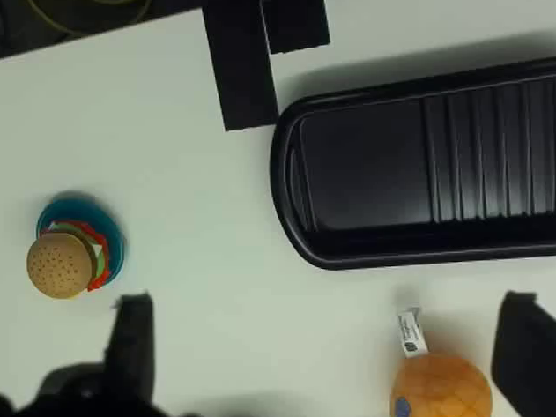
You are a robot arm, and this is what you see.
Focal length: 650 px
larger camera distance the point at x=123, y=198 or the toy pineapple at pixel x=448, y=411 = point at x=123, y=198
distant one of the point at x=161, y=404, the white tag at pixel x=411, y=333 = point at x=161, y=404
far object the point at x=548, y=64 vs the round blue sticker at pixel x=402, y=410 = round blue sticker at pixel x=402, y=410
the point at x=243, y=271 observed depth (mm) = 632
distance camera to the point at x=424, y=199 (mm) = 561
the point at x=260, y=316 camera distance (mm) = 644
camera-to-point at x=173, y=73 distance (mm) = 579
